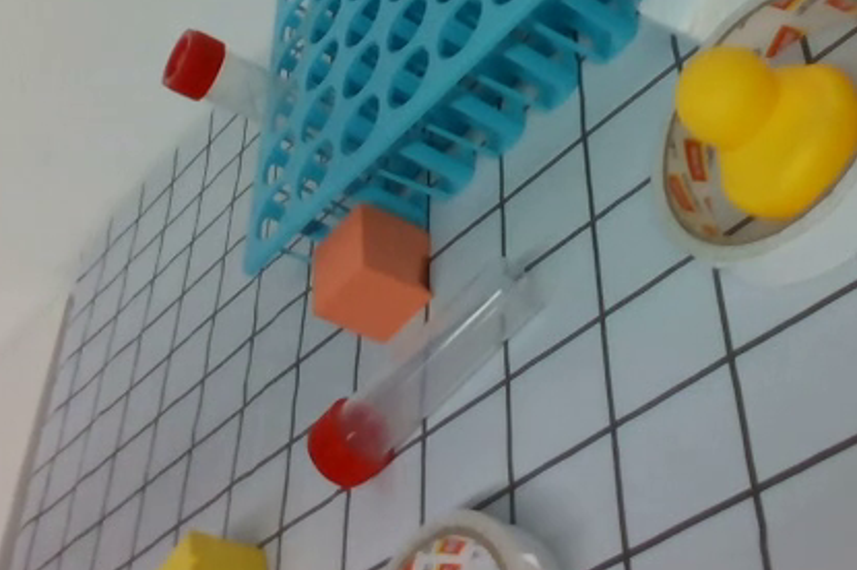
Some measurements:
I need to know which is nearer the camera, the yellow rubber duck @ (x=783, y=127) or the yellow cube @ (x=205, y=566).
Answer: the yellow rubber duck
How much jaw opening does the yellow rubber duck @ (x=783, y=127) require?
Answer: approximately 1.5 inches
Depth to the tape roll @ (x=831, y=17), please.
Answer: approximately 14.2 inches
